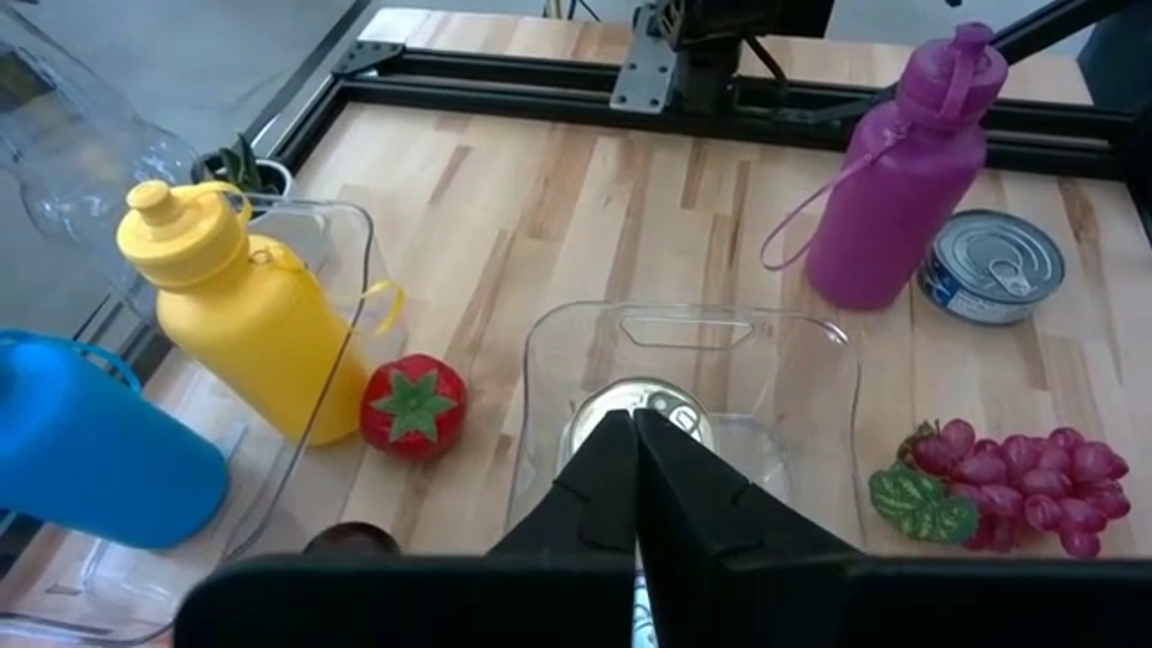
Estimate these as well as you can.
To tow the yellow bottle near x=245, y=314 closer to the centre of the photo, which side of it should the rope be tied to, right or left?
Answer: right
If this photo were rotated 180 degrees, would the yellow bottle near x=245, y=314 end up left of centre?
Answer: no
